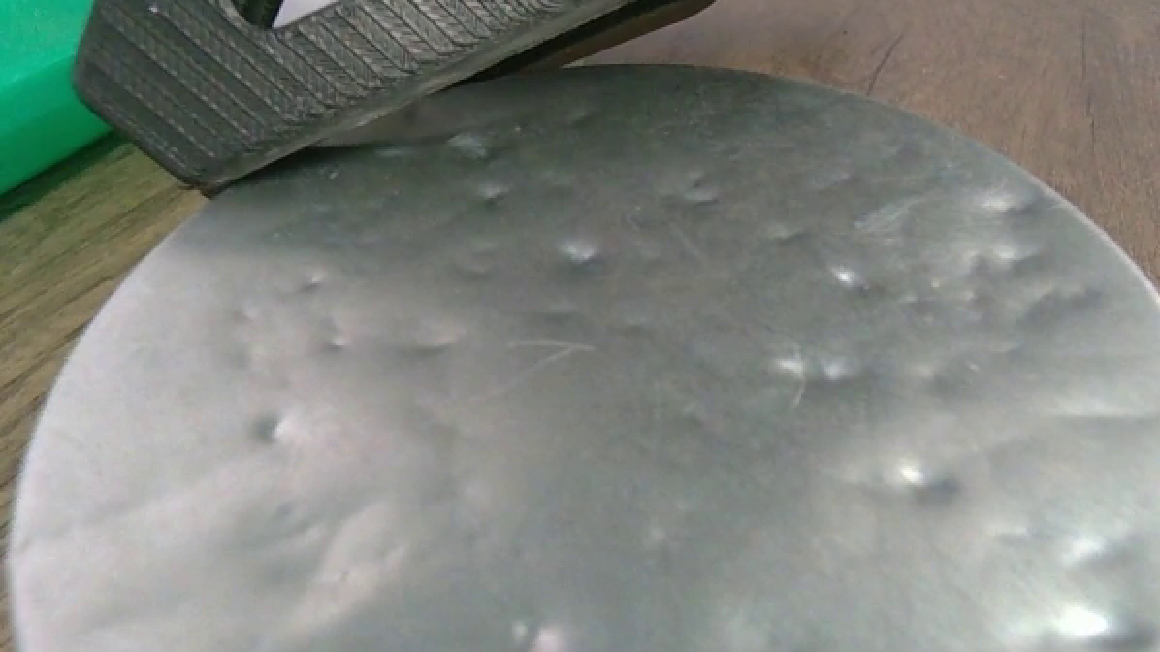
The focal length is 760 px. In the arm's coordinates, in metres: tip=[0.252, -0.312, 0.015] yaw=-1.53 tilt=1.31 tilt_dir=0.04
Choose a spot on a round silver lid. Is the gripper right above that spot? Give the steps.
Round silver lid: pixel (670, 404)
Going straight down, the gripper lands at: (633, 563)
Gap right in the image ≈ 0.002 m
Gap up in the image ≈ -0.013 m, after correcting for the viewing angle (in raw pixels, the point is above the landing spot)
Image right, in the arm's axes = (cos(yaw), sin(yaw)) = (cos(-1.53), sin(-1.53)) = (0.041, -0.999)
Image up, in the arm's axes = (-sin(yaw), cos(yaw)) = (0.999, 0.041)
Move = gap right × image right + gap up × image up = 0.002 × (0.041, -0.999) + (-0.013) × (0.999, 0.041) = (-0.013, -0.003) m
Goal = tip + move = (0.252, -0.312) + (-0.013, -0.003) = (0.239, -0.315) m
Length of the move = √((-0.013)² + (-0.003)²) = 0.013 m
Lined up (within 0.02 m)? 0.013 < 0.02, so yes
